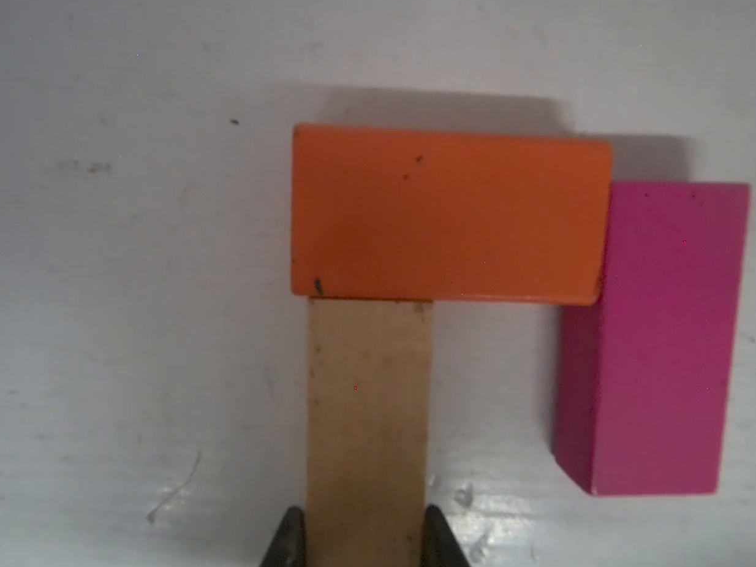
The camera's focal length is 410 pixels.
Query: Give me the longest visible dimension of the orange block seen at [426, 214].
1) 59 millimetres
2) 28 millimetres
Result: 1) 59 millimetres
Query: What's the span of the pink block seen at [650, 341] along its longest direction?
1) 83 millimetres
2) 59 millimetres
Result: 2) 59 millimetres
